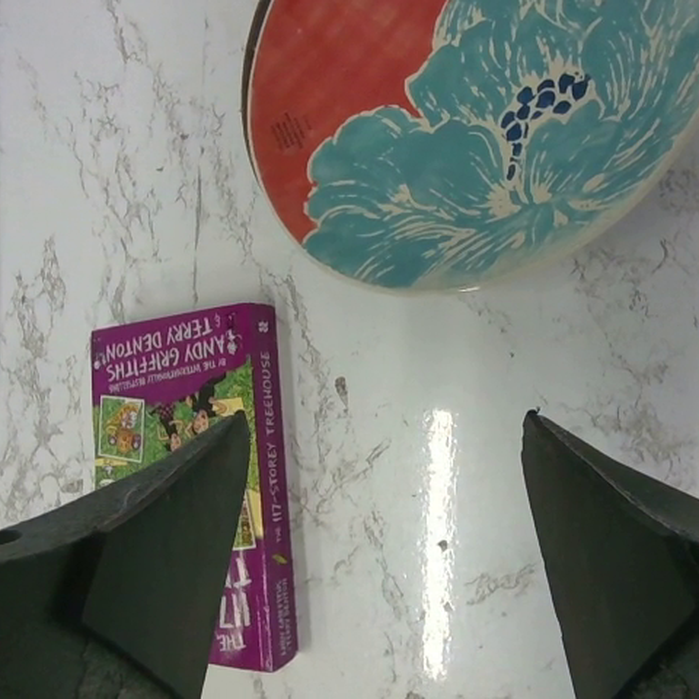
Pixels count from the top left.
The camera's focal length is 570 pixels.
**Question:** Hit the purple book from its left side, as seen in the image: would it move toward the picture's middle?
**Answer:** Yes.

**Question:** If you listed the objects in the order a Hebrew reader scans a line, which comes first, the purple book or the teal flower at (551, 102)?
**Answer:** The teal flower.

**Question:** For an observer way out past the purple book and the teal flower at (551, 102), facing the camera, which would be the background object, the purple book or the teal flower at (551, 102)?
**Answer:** The teal flower.

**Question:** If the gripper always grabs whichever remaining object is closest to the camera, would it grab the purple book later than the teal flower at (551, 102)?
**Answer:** Yes.

